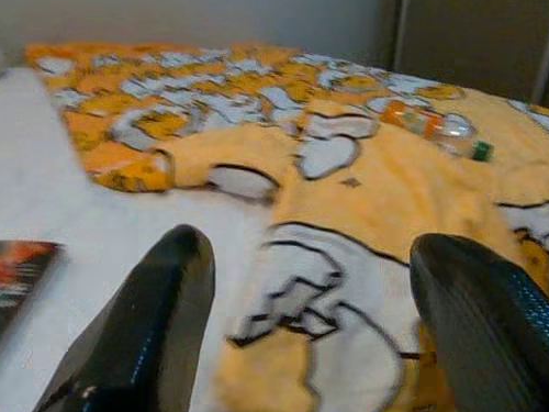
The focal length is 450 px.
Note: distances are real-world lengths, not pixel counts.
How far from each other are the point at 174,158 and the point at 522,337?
1.836 feet

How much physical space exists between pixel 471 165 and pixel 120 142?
1.736 feet

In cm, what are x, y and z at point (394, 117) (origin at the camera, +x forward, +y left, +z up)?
(73.2, -19.5, 14.4)

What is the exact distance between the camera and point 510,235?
1.598 feet

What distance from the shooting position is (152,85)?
1.018 metres

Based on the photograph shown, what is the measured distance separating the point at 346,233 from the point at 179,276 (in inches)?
15.89

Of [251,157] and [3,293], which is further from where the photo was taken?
[251,157]

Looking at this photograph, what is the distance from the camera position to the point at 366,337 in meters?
0.409

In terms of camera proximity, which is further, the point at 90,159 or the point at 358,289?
the point at 90,159

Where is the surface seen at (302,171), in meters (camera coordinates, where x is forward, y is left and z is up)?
(0.534, -0.033, 0.040)

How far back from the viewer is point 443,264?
8.8 centimetres

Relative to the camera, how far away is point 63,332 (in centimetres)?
38.1

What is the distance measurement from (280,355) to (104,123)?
0.586m

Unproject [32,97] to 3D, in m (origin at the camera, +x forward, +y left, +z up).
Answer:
(0.969, 0.518, 0.232)

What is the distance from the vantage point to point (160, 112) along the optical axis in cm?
83.9

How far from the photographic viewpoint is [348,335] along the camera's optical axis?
0.405m

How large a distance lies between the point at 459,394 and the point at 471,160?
64.2cm

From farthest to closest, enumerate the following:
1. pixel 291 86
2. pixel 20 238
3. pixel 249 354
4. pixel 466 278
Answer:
pixel 291 86 > pixel 20 238 > pixel 249 354 > pixel 466 278

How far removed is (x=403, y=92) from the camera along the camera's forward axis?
96.6 cm

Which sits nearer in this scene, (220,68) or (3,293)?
(3,293)

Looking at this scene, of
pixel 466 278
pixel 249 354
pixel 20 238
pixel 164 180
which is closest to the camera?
pixel 466 278

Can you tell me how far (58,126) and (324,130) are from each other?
19.33 inches

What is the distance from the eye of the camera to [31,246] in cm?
46.0
